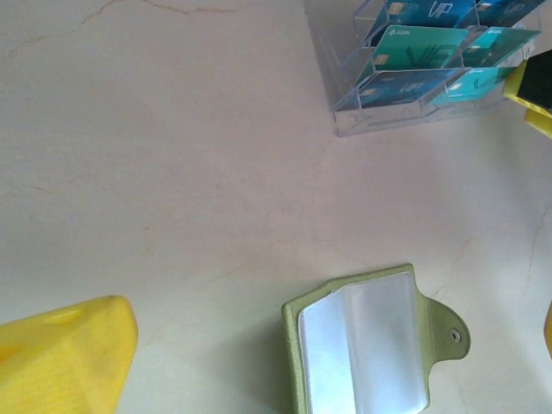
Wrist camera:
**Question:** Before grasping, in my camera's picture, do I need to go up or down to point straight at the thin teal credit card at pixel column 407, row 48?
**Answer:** Up, in the image.

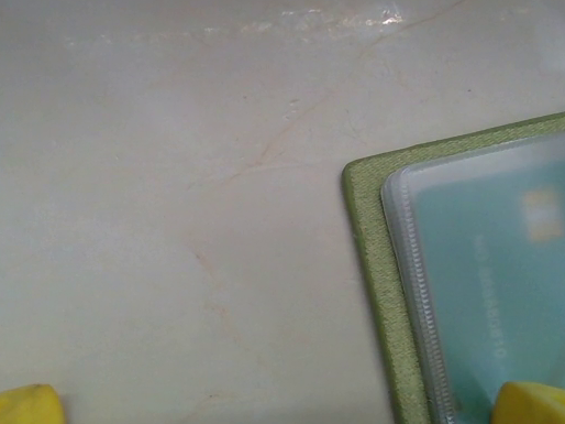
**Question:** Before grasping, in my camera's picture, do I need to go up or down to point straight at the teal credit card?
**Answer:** Up, in the image.

